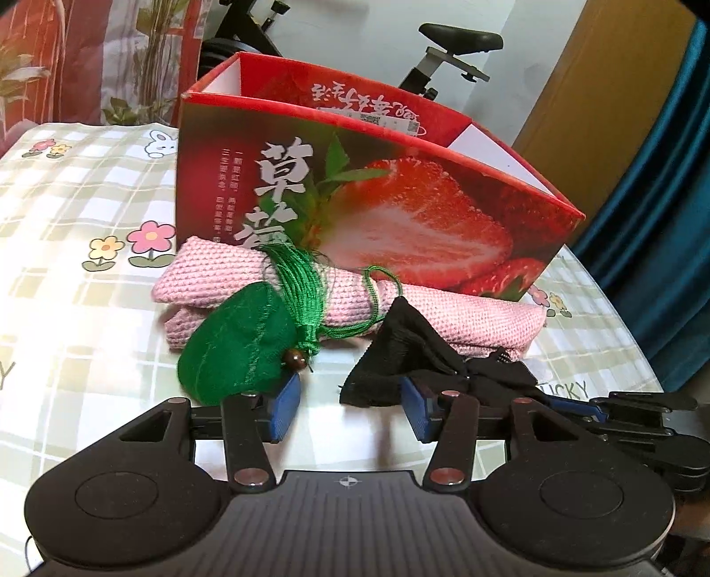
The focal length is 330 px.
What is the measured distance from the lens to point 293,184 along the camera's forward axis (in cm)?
17.5

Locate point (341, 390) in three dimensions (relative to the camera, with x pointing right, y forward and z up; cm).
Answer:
(-0.5, 19.0, -5.3)

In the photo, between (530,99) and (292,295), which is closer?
(292,295)

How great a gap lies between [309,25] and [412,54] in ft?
1.30

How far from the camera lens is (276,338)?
0.481 ft

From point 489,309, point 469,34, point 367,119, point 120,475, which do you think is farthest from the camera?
point 469,34

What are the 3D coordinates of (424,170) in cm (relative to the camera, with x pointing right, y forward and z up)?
(4.4, 18.0, 7.6)

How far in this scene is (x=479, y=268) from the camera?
25.4 cm

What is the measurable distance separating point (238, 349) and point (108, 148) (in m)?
0.36

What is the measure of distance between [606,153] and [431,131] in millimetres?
586

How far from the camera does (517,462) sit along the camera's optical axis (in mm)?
60

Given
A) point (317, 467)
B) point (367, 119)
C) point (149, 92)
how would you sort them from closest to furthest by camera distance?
point (317, 467) < point (367, 119) < point (149, 92)

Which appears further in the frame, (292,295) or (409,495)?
(292,295)

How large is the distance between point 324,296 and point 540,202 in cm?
17.3

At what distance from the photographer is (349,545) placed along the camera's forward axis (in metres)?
0.04

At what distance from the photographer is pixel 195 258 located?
0.17 metres

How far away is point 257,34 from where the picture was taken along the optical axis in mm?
723

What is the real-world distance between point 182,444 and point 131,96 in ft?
2.60

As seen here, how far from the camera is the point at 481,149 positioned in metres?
0.35

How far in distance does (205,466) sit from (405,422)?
0.12 metres

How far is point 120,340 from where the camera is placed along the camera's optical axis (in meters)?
0.17

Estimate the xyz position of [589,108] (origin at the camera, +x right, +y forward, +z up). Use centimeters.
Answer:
(55.1, 51.4, 44.3)

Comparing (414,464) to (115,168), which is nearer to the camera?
(414,464)
